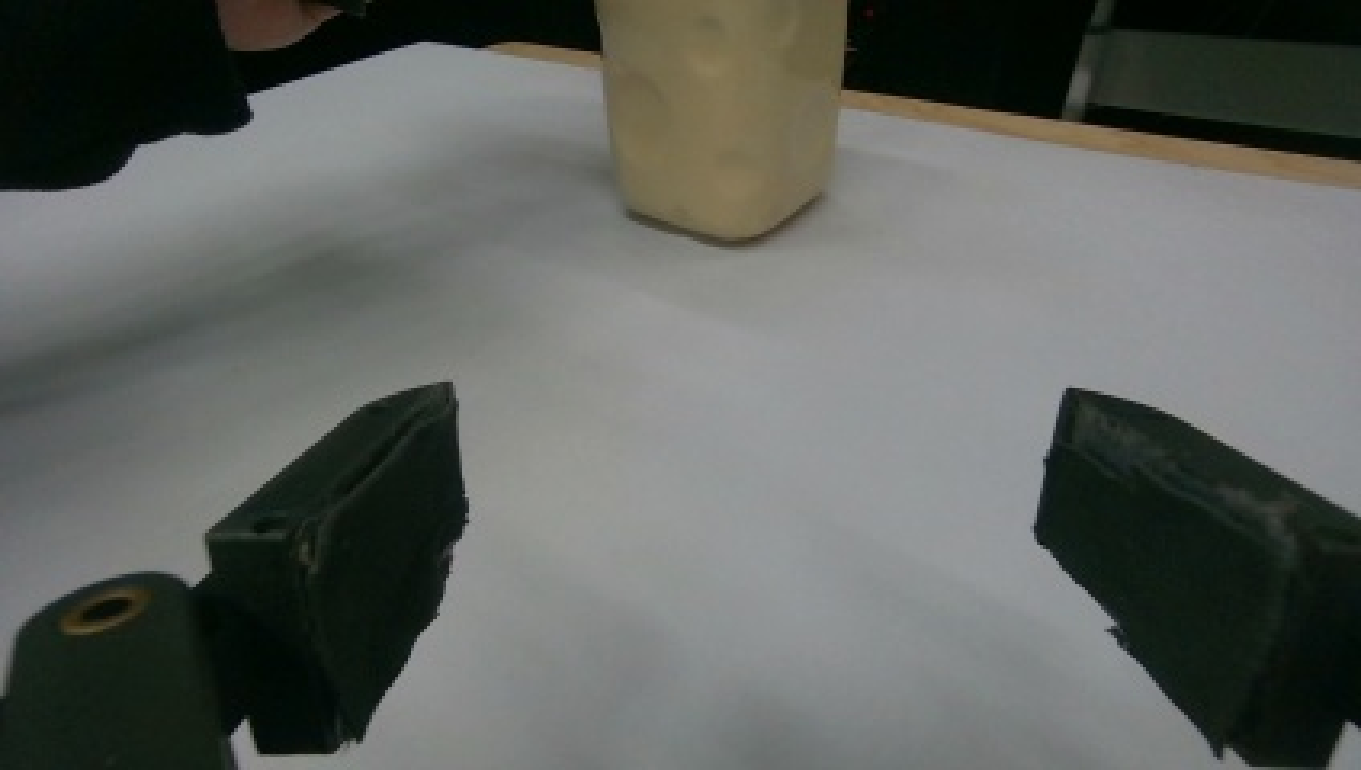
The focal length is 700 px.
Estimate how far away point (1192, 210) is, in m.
0.308
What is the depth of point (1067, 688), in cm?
14.8
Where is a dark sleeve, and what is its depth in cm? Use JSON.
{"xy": [110, 81], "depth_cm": 20.4}
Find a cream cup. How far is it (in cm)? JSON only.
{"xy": [723, 110], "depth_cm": 26.0}
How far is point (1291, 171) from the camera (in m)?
0.374
